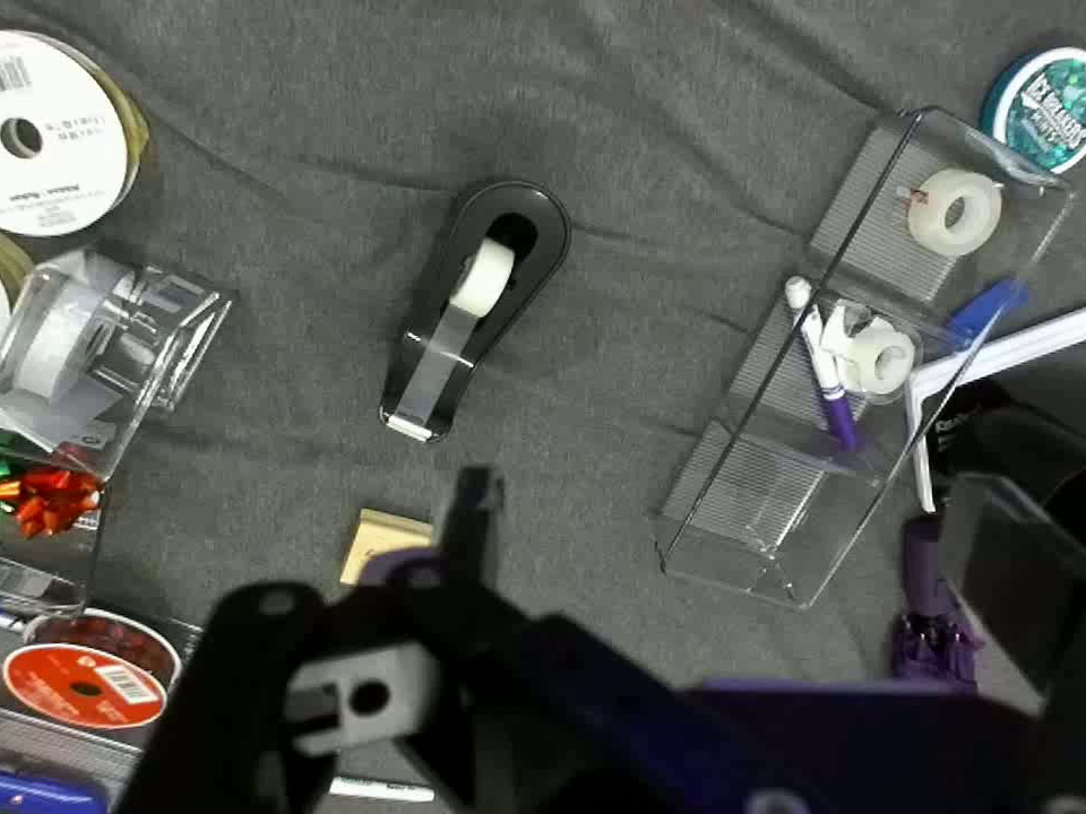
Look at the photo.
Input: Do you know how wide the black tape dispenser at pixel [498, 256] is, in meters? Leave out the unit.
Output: 0.057
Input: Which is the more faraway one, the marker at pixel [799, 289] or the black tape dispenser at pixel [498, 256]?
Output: marker
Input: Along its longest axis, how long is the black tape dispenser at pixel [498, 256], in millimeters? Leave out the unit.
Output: 161
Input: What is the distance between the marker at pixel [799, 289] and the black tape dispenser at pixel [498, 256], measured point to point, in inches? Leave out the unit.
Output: 8.8
